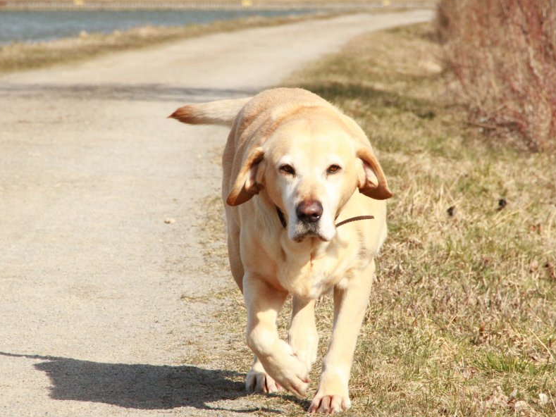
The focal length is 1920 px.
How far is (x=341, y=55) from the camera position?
145 ft

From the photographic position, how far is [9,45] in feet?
146

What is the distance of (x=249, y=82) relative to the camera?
32.7m

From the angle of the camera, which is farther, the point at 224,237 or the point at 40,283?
the point at 224,237

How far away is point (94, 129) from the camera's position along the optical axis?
22098 mm

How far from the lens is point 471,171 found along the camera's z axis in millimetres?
18299

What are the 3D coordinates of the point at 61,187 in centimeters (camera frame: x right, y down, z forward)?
(-181, -18, 1612)

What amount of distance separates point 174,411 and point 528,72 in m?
15.4

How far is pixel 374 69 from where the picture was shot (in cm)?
3930

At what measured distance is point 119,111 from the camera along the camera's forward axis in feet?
82.0

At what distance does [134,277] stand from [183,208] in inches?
136

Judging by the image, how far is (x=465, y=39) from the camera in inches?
1102

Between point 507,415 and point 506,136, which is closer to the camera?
point 507,415

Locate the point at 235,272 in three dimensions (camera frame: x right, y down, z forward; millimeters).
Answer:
(-191, 291, 8665)

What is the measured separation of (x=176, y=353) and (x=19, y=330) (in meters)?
0.95

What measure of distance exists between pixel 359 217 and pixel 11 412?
1622 mm

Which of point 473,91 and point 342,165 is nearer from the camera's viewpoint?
point 342,165

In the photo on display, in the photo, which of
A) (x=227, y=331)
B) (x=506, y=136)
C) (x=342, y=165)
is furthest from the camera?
(x=506, y=136)

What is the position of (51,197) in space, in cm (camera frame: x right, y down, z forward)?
(-180, -9, 1534)

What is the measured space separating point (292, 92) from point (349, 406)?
230 centimetres

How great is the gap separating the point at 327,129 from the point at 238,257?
43.5 inches

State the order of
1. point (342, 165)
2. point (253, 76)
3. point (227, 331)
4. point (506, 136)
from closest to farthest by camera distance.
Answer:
point (342, 165) → point (227, 331) → point (506, 136) → point (253, 76)

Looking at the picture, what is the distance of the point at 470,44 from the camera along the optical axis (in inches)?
1073
